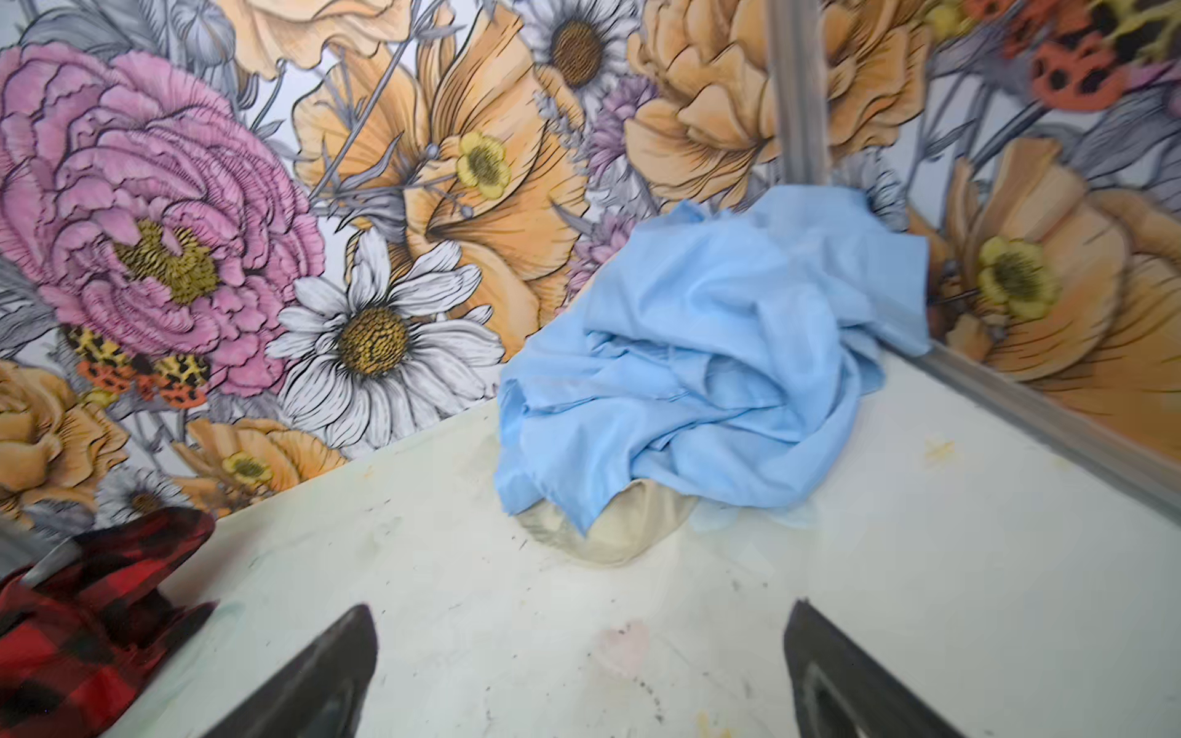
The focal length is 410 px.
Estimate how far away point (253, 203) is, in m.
0.461
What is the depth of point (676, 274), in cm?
36.0
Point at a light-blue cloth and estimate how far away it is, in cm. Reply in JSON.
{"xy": [695, 380], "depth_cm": 33.7}
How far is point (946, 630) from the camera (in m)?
0.207
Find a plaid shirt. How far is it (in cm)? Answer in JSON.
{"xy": [92, 628], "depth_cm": 36.7}
